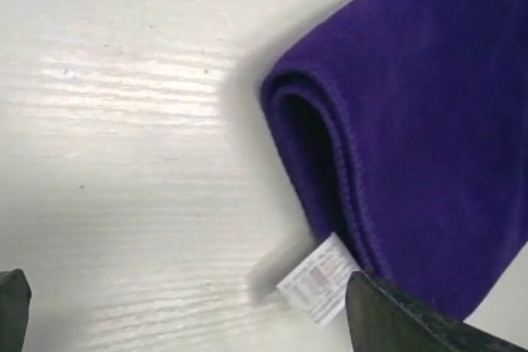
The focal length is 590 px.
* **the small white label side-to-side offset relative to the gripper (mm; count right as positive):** 48
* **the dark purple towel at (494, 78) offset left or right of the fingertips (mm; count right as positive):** 142
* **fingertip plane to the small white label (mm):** 47
